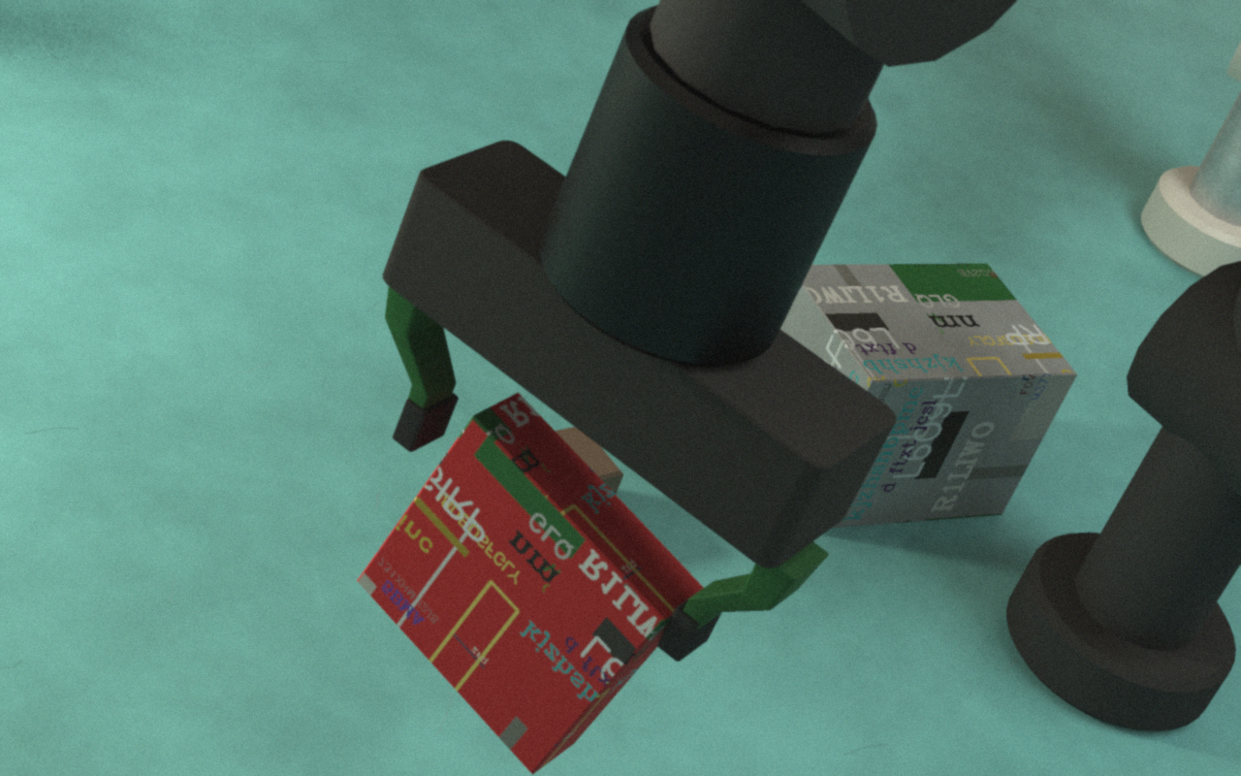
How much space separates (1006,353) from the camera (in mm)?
1122

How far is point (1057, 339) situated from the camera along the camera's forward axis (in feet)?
4.391

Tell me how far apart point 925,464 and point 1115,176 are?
1.552 feet

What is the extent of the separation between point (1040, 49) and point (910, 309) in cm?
58.1

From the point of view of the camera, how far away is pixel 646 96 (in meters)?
0.608

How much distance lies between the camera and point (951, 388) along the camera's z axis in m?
1.095

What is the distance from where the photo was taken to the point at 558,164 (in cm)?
132.2

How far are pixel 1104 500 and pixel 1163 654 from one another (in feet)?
0.532

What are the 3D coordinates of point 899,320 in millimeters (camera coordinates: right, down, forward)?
(136, -33, 1116)

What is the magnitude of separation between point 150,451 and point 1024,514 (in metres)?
0.454

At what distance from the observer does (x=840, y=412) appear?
2.145 ft

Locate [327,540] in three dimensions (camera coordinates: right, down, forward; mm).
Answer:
(-130, 68, 1013)

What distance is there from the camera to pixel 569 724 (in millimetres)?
725

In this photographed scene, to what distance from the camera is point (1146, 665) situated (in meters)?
1.065

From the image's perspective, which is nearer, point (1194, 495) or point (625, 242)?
point (625, 242)

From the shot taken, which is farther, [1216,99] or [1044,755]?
[1216,99]

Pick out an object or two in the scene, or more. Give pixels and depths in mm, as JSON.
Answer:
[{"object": "box", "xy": [526, 581], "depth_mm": 716}]

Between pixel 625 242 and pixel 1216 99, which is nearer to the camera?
pixel 625 242
